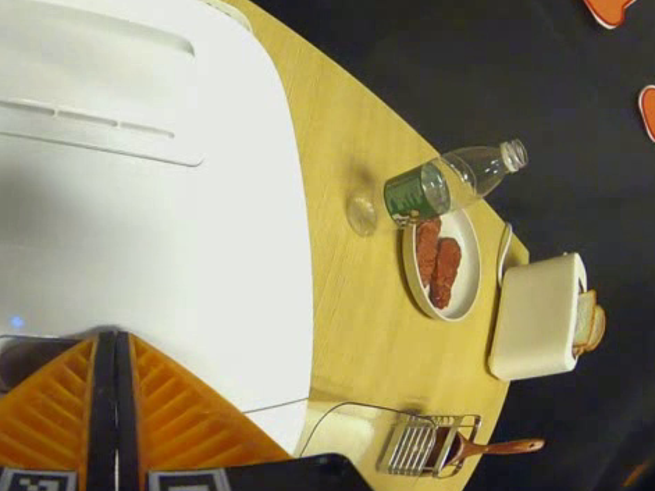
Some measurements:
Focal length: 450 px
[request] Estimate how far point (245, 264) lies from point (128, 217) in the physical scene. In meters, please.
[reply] 0.055m
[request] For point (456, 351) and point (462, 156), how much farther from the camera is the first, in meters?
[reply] 0.241m
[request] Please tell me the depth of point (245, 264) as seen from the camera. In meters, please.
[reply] 0.181m
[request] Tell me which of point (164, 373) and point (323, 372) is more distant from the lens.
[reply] point (323, 372)
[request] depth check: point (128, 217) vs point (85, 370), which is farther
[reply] point (128, 217)
